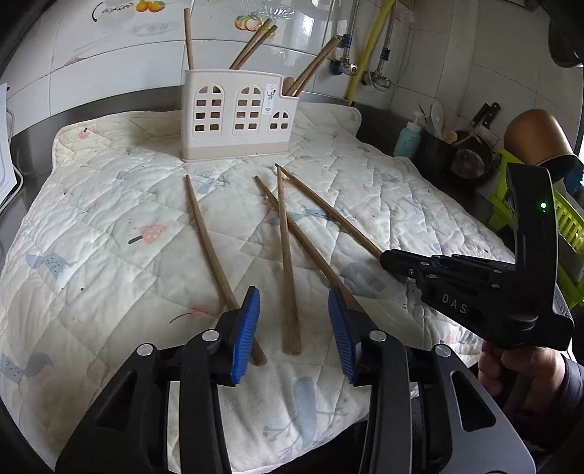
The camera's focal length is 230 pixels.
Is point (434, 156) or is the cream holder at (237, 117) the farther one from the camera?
Point (434, 156) lies farther out.
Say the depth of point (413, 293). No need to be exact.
I'd estimate 177 mm.
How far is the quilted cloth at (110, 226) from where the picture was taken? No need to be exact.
The camera is 168 mm from the quilted cloth at (110, 226).
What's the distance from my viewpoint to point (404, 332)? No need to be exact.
It's about 144 mm away.
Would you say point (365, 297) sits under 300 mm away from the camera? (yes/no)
yes
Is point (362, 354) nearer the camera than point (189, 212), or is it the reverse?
Pretty sure it's point (362, 354).
